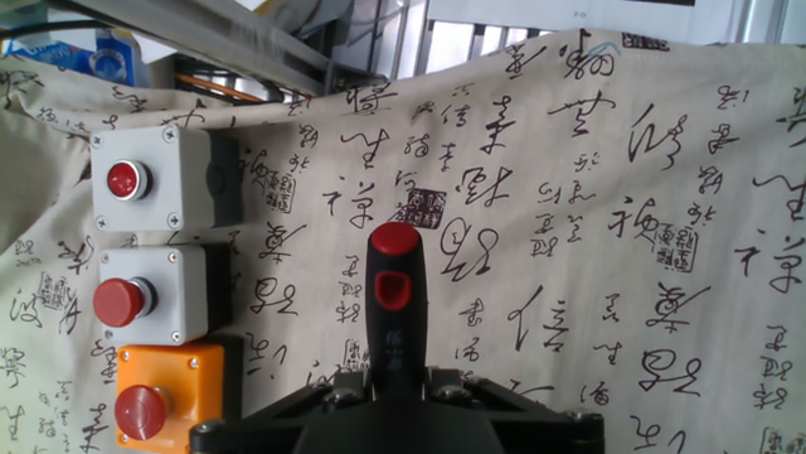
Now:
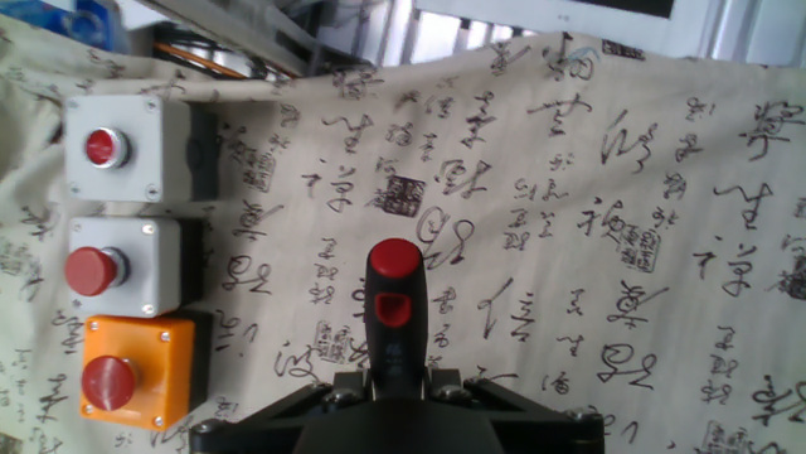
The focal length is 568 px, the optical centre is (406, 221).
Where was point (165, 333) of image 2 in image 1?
[194, 360]
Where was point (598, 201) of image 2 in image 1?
[629, 200]
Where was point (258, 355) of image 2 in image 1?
[289, 376]
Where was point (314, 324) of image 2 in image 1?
[342, 343]
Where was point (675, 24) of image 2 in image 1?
[700, 11]
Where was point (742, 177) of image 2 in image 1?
[784, 165]
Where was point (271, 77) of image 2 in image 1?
[288, 99]
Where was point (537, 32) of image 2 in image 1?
[553, 31]
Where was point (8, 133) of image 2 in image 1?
[41, 171]
